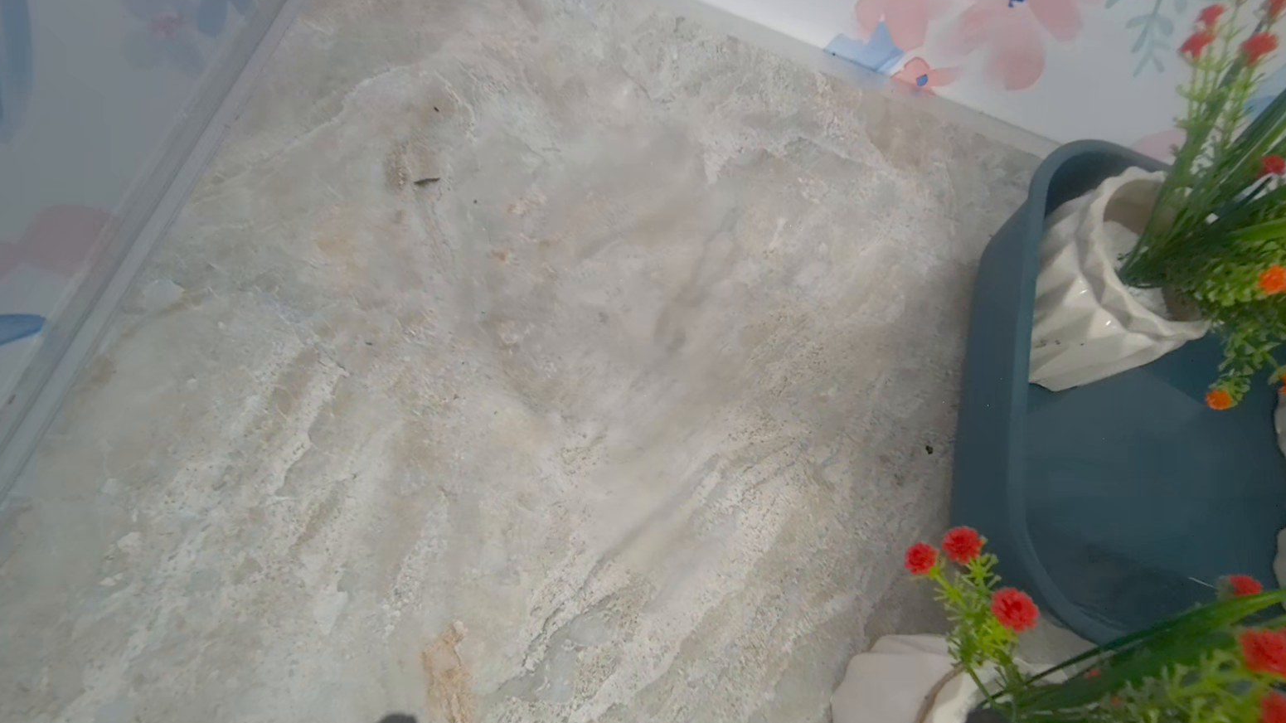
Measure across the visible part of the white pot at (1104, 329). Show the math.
Real span ≈ 8.8 cm
Edge pixels: (1074, 199), (1123, 371)
Span in the image = √((1123 − 1074)² + (371 − 199)²) = 179 px
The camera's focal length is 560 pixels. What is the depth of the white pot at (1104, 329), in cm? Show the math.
Depth = focal length × real span ÷ span in the image = 560 × 8.8 ÷ 179 = 27.5 cm
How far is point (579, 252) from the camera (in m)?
0.31
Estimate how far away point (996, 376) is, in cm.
27.4
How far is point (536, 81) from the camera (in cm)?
33.4
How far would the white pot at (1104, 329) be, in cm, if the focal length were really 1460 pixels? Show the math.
Depth = focal length × real span ÷ span in the image = 1460 × 8.8 ÷ 179 = 71.8 cm
